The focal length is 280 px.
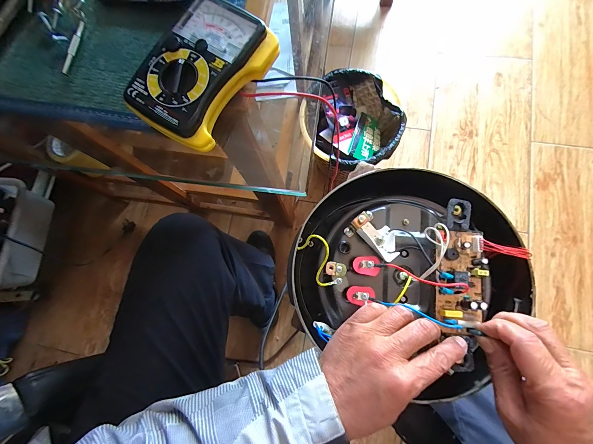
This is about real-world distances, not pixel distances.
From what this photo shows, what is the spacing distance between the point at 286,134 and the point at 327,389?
0.644 metres

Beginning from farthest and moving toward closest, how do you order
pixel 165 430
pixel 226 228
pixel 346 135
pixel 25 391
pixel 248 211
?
1. pixel 226 228
2. pixel 248 211
3. pixel 346 135
4. pixel 25 391
5. pixel 165 430

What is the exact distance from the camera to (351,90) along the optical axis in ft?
2.588

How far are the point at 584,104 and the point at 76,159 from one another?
150.7 centimetres

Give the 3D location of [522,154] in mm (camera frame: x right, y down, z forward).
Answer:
(715, -213, 908)

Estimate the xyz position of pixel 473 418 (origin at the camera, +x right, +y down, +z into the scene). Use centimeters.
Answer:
(29.0, 32.3, 46.4)

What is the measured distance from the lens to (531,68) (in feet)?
3.168

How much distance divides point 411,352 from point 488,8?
1335 millimetres

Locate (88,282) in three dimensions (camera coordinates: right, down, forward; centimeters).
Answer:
(-69.3, 20.1, 91.6)

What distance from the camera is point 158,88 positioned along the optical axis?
21.3 cm

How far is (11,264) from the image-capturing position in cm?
68.4

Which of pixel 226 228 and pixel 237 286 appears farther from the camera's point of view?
pixel 226 228

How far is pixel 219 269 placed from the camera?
0.412 metres

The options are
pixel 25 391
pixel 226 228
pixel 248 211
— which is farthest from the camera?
pixel 226 228

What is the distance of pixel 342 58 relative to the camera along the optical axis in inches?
40.32

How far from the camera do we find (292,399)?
26.7 centimetres

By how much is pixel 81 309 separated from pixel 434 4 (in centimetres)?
166.0

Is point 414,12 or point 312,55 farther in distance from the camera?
point 414,12

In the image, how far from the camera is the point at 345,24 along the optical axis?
41.40 inches

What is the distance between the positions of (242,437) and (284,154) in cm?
65.1

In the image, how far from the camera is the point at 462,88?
976 millimetres

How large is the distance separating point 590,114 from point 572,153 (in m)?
0.154

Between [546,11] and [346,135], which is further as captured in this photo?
[546,11]
